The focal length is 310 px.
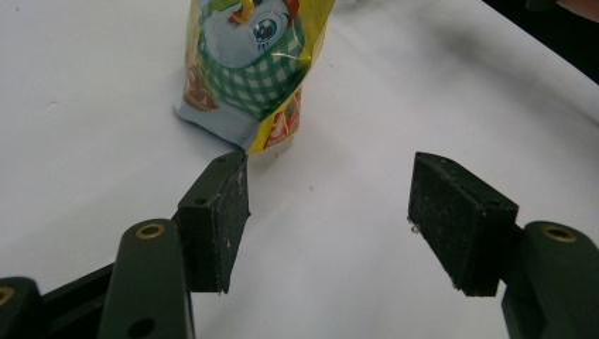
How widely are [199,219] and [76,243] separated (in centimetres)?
9.8

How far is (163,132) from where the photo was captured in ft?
0.569

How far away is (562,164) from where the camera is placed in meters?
0.294

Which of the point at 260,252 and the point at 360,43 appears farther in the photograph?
the point at 360,43

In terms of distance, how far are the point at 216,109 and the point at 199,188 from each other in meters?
0.082

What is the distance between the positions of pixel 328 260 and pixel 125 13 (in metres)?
0.212

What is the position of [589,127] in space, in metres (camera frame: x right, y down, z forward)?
(0.333, -0.048, 0.350)

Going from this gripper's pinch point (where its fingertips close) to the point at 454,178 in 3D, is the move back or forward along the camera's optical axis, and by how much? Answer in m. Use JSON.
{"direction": "back", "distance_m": 0.028}

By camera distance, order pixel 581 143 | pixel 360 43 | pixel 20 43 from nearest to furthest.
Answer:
pixel 20 43, pixel 360 43, pixel 581 143

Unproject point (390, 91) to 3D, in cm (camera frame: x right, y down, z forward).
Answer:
(7.8, -6.8, 26.3)

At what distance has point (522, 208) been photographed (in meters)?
0.244

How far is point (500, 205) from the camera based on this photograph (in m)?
0.071

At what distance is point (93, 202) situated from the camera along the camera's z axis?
0.470 feet

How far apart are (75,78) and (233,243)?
0.511 ft

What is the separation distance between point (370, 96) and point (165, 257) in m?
0.222

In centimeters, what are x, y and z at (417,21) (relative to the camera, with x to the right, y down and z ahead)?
(13.3, -16.7, 34.5)

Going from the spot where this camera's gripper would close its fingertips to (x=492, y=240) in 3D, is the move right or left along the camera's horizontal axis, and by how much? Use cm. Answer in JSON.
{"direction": "right", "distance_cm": 3.6}

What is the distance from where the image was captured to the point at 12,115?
15.1 cm

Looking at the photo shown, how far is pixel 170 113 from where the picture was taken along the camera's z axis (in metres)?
0.181

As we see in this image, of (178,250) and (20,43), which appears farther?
(20,43)

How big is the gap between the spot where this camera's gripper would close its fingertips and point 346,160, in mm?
99

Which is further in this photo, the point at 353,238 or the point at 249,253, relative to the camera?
the point at 353,238

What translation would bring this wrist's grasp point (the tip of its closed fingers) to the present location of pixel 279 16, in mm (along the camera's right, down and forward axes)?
(-18, -63, 9)

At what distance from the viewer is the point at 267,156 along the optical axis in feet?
0.619

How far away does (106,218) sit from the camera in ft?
0.464

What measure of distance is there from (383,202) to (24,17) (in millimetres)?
246

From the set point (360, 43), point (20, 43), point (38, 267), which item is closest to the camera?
point (38, 267)
